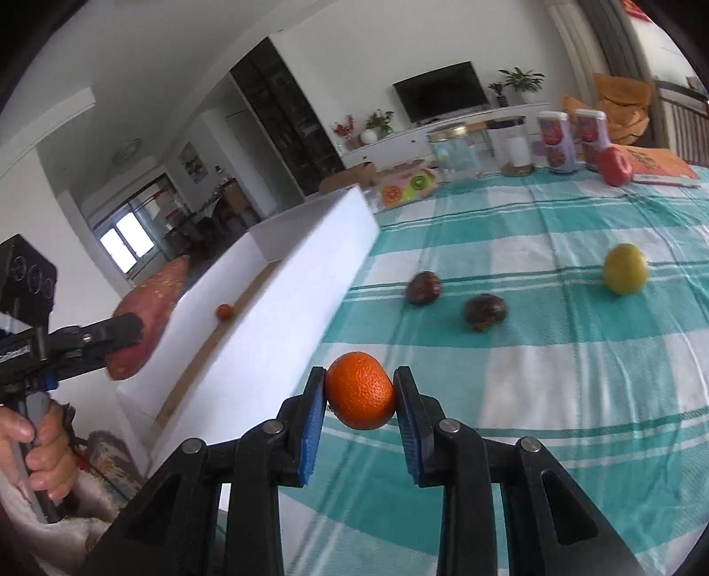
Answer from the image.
Let me know the depth of the mandarin at (360, 390). Tell me briefly. -> Somewhere near 10.0 cm.
whether the point at (546, 234) is farther from the viewer than the point at (477, 89) -> No
Check whether the distance from the camera to the point at (543, 217) is below 10 cm. -> No
Which object lies further away from the lens, the point at (354, 504) or the point at (360, 342)? Answer in a sentence. -> The point at (360, 342) is further.
